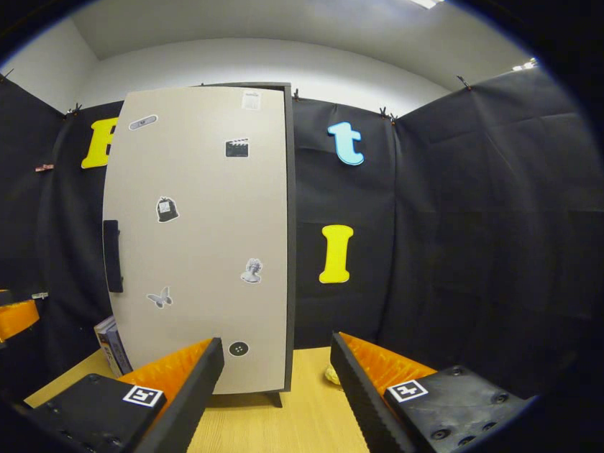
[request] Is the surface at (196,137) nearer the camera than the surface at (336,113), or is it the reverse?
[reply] Comparing how far the surface at (196,137) and the surface at (336,113) are from the camera, the nearer is the surface at (196,137).
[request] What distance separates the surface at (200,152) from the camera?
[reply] As far as I can tell, the surface at (200,152) is 346mm from the camera.
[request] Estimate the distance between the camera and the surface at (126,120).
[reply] The range from the camera to the surface at (126,120) is 287mm.
